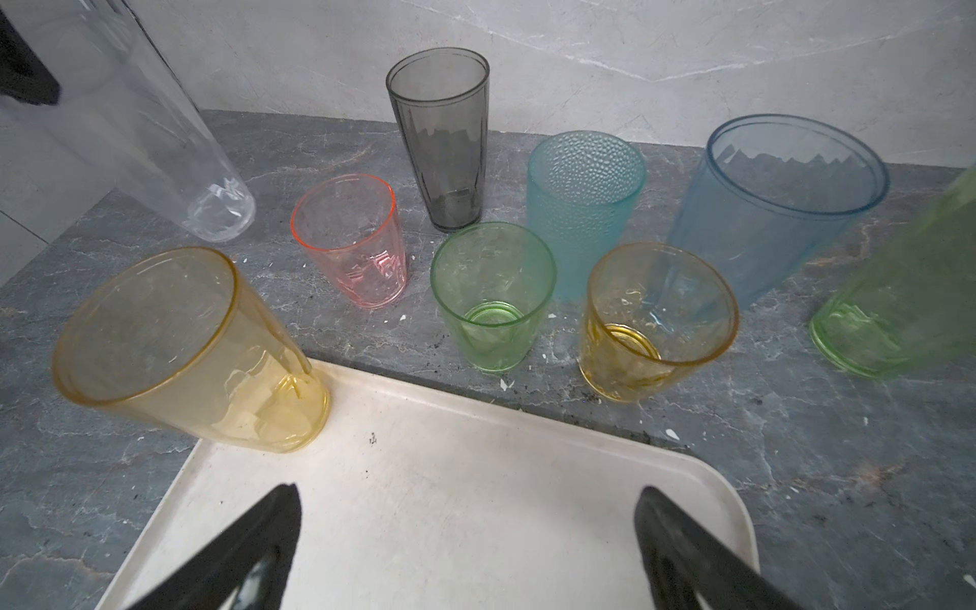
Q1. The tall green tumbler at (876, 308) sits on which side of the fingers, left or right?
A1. right

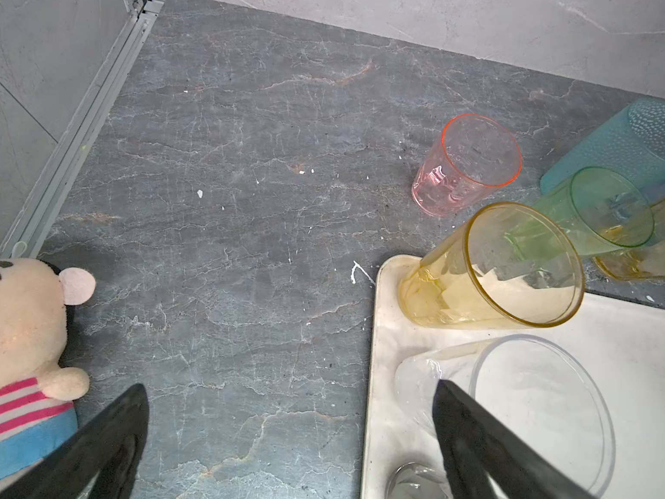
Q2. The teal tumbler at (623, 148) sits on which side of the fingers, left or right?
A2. right

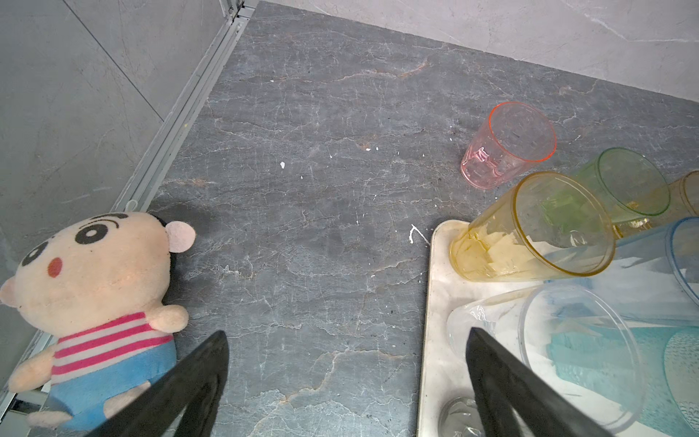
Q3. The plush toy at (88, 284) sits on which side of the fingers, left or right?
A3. left

